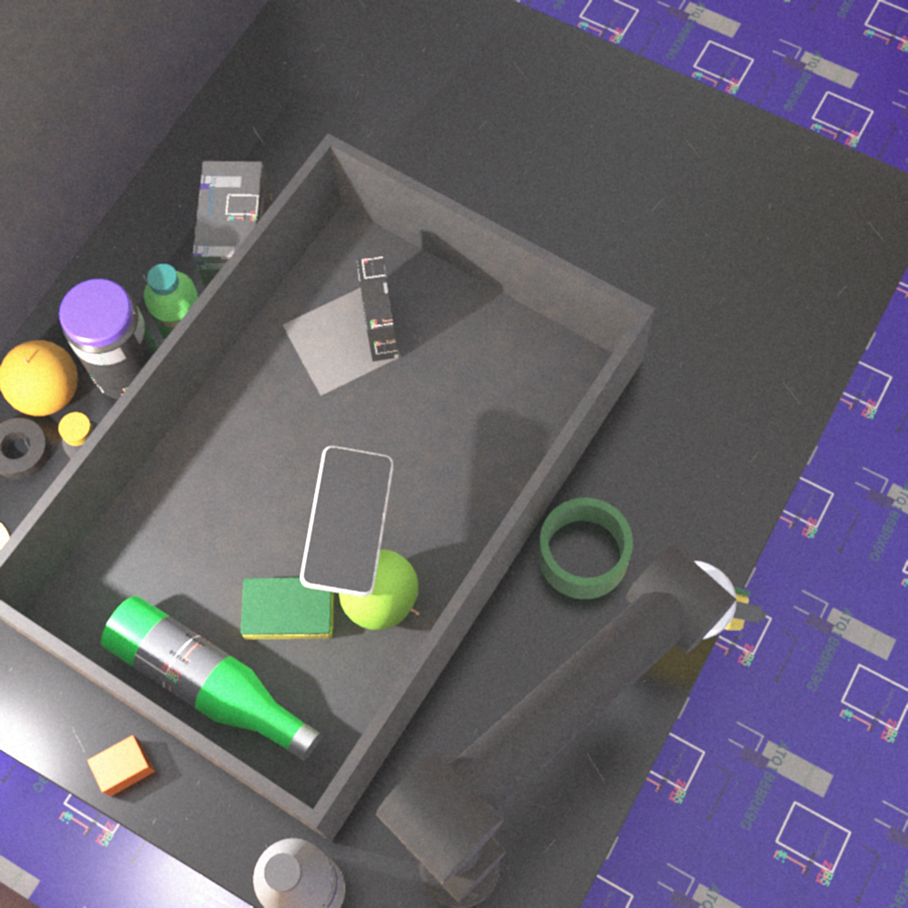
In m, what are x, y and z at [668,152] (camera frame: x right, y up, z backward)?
(0.249, 0.350, -1.582)

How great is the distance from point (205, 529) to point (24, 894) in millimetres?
930

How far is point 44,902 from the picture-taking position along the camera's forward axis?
2.036 m

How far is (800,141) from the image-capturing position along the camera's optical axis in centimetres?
158.3

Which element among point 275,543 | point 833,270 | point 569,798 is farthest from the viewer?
point 833,270

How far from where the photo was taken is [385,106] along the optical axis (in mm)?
1615

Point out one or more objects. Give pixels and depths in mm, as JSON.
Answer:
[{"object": "bottle", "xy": [168, 297], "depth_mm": 1412}, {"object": "box", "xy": [377, 309], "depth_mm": 1422}]

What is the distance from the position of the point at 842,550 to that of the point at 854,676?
0.206 m

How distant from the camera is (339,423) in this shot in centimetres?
146.2

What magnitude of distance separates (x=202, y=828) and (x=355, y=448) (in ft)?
1.362

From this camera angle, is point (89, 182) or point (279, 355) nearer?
point (279, 355)

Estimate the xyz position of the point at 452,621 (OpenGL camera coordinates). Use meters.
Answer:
(-0.001, -0.156, -1.267)

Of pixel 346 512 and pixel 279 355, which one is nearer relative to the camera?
pixel 346 512

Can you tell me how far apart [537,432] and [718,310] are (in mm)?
249

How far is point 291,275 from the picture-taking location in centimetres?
153.1

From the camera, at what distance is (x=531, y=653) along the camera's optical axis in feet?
4.487

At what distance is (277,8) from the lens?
1.672 metres

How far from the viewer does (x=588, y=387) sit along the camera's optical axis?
1471 millimetres
